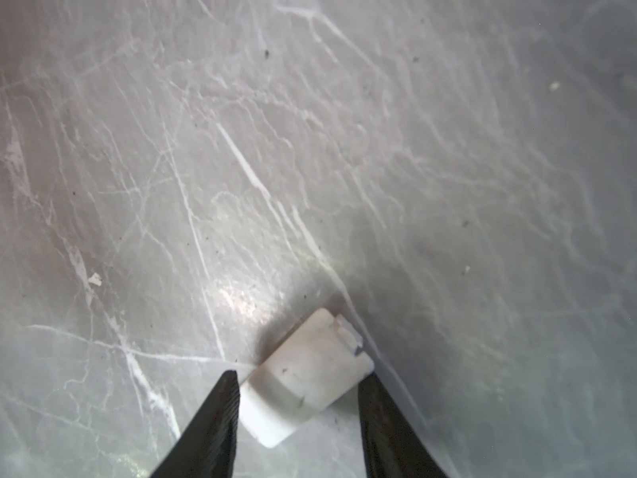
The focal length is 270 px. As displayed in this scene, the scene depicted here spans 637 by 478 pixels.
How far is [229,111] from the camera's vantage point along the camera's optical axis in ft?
0.312

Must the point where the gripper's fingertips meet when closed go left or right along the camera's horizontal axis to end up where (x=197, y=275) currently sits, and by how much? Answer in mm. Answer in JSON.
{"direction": "left", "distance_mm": 43}

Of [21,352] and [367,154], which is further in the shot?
[21,352]

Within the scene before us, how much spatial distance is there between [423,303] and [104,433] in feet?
0.546

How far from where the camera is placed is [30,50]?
4.30 inches

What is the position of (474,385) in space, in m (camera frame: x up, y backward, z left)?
(-0.045, -0.092, -0.051)

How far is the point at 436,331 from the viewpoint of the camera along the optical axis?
3.63 inches

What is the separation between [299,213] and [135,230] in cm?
7.4

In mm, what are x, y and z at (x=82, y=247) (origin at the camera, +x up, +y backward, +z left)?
(-4, -119, 111)

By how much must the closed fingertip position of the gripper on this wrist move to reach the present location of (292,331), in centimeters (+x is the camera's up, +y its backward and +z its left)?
(1.5, -0.7, 0.3)

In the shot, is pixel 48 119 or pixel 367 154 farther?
pixel 48 119

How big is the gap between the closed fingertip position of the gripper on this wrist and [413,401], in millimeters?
40

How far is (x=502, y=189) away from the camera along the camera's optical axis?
0.082 metres

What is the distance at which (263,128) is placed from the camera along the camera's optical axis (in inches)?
3.68

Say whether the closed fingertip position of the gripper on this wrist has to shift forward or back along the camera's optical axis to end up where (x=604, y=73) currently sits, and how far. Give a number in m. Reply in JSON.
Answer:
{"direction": "back", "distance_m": 0.022}

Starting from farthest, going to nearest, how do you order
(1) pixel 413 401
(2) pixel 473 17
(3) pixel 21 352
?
(3) pixel 21 352 → (1) pixel 413 401 → (2) pixel 473 17

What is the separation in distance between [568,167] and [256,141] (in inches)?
3.72

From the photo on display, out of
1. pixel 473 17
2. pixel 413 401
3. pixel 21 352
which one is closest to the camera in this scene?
pixel 473 17

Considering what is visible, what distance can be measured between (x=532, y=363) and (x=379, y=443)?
54 mm

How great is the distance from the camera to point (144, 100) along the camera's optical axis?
10.1 centimetres

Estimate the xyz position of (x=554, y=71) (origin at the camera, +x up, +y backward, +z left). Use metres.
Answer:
(0.043, -0.076, -0.064)

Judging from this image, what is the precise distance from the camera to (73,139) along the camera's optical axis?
0.365ft

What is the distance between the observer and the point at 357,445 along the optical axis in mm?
104

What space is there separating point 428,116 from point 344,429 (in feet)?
0.352

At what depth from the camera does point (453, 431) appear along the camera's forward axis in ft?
0.315

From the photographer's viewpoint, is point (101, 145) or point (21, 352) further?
point (21, 352)
